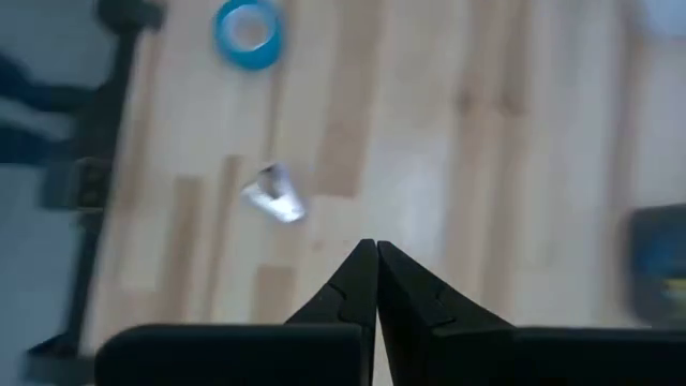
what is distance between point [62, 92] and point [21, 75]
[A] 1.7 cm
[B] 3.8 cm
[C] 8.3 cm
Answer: B
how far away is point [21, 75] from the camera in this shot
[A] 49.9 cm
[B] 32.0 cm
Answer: B
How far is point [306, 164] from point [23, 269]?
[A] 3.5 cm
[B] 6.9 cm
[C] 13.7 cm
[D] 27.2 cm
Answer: D
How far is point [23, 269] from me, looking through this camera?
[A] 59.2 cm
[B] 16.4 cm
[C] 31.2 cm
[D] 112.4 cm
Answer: C
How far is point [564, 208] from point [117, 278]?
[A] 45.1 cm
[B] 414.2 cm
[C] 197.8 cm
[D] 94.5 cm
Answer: A
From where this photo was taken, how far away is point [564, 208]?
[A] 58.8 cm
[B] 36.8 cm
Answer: B
